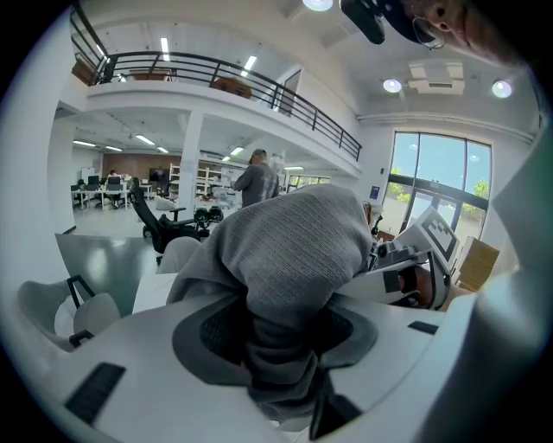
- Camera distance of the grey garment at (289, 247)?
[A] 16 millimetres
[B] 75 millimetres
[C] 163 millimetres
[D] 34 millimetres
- [B]
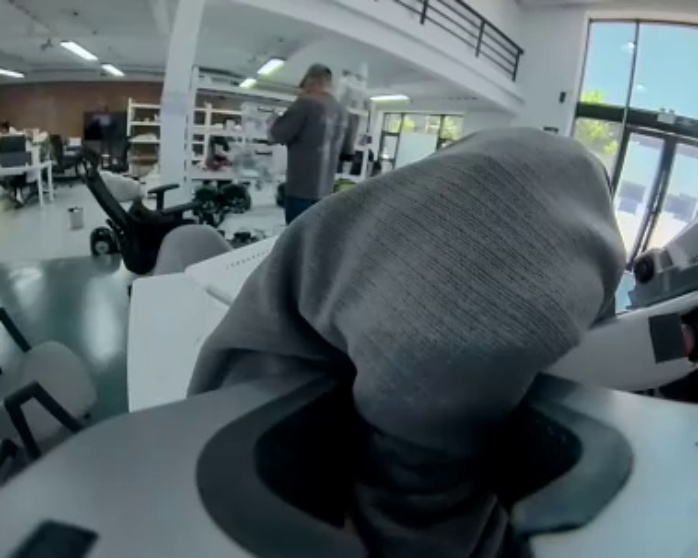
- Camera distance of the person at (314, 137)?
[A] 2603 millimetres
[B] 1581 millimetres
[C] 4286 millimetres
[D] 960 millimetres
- [B]
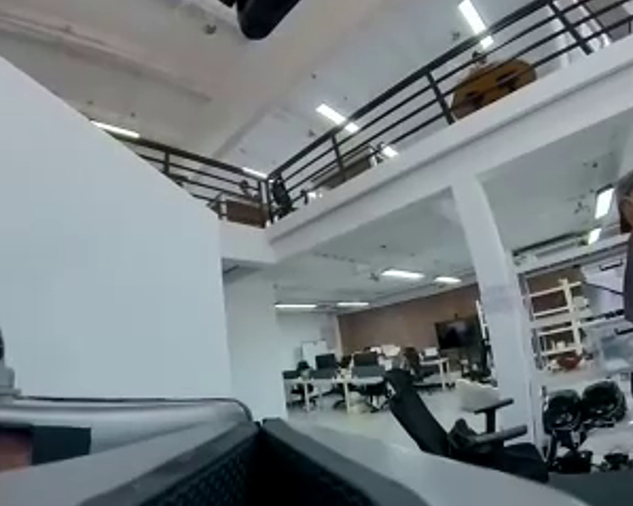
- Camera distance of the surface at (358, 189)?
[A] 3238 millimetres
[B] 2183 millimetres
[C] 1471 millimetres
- [A]
